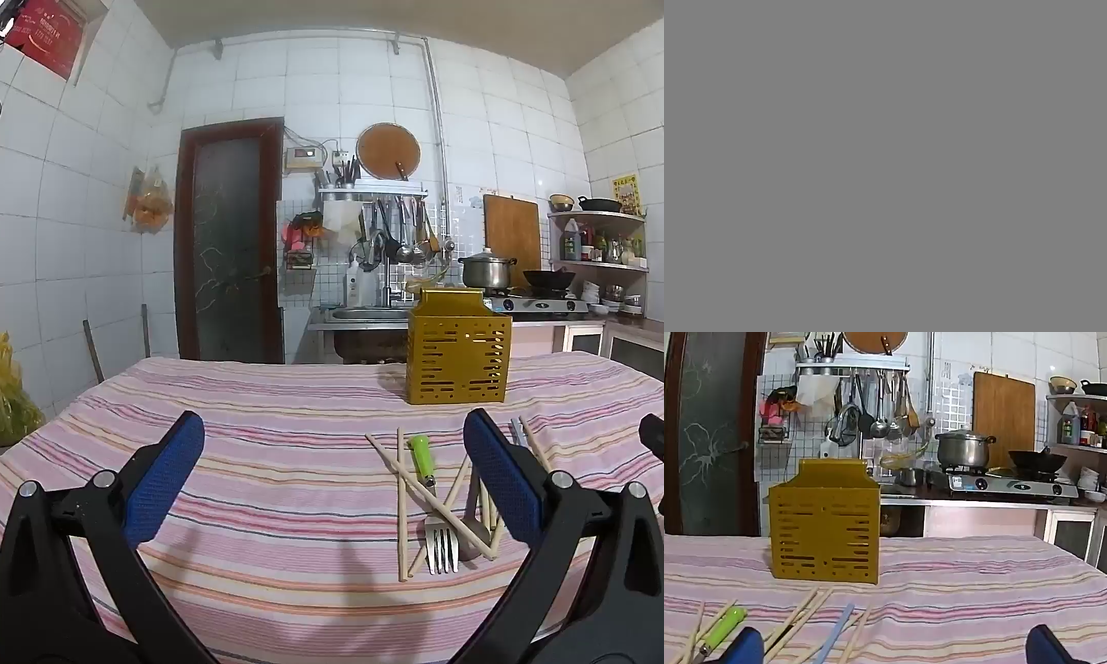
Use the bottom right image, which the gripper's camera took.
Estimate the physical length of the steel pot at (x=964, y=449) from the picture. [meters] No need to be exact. 0.2 metres
